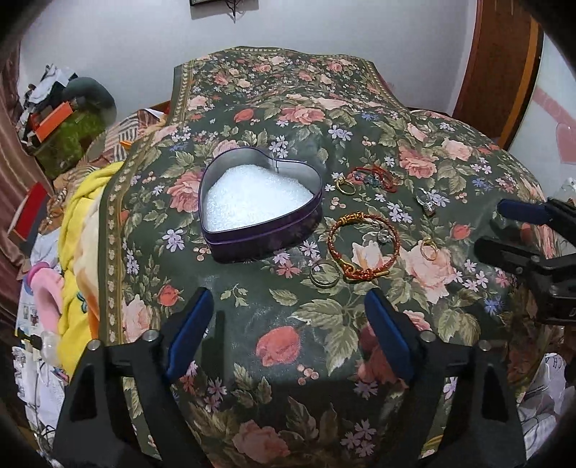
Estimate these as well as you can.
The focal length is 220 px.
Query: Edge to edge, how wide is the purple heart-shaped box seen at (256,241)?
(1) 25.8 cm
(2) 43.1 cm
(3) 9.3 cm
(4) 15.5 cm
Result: 3
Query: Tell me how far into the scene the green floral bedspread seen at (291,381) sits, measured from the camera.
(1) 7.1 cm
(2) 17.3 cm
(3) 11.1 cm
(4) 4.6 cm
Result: 3
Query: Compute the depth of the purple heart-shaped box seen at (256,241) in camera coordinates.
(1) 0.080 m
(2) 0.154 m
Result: 2
